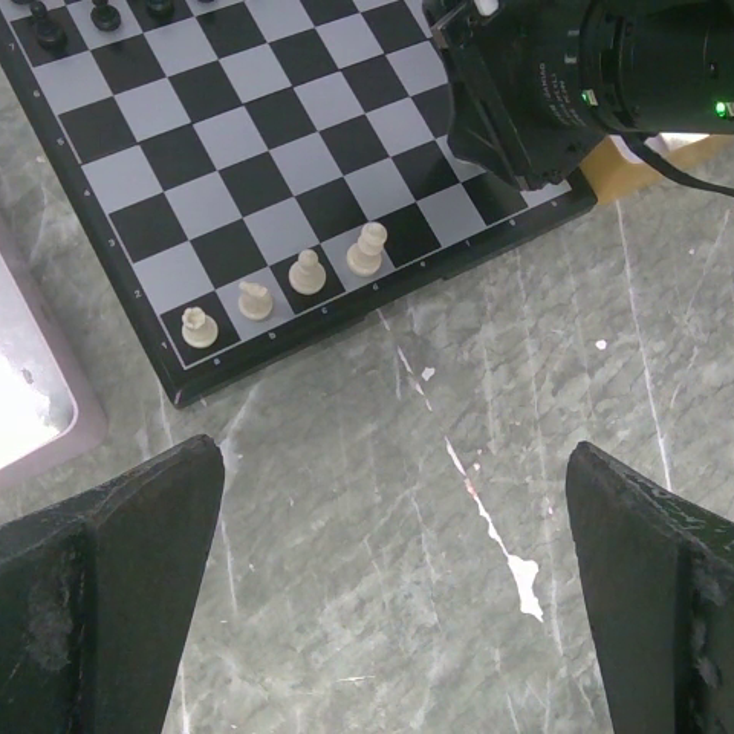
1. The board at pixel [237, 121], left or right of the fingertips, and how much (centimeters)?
10.1 centimeters left
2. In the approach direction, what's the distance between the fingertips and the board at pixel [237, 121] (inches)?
10.6 inches
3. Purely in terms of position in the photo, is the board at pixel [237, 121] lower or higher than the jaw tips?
higher
